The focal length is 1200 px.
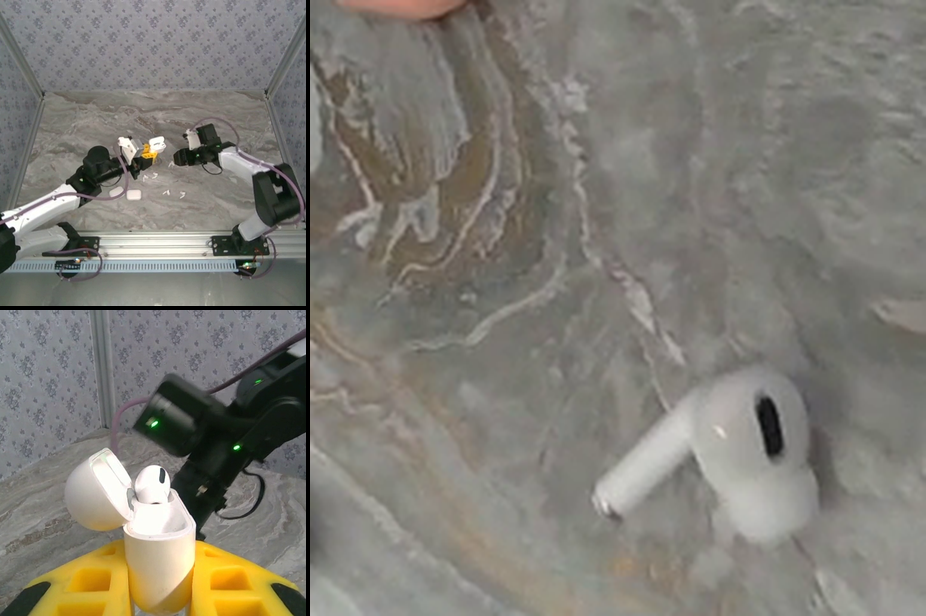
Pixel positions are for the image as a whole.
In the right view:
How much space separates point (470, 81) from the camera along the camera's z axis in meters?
0.19

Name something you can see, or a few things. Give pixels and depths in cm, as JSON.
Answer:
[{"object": "white earbud", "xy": [731, 455], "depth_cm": 14.9}]

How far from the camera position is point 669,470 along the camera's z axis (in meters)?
0.17

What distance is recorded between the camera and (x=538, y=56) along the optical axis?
183 millimetres

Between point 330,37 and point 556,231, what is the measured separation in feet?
0.19

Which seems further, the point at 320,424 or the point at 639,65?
the point at 320,424

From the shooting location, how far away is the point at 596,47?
0.18m

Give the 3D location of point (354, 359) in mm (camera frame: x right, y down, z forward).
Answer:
(-43, 8, 195)

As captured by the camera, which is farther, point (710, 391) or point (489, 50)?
point (489, 50)

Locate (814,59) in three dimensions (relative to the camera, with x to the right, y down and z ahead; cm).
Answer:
(2.7, -3.4, 16.2)

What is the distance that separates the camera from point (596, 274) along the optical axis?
0.17m

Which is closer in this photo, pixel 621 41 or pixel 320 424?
pixel 621 41

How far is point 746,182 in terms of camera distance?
16.5 centimetres

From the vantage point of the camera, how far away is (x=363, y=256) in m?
0.20

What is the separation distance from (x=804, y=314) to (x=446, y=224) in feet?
0.20

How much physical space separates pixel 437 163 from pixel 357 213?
0.056 ft

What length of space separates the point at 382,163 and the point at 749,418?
0.08 meters

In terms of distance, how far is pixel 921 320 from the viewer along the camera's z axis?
153mm
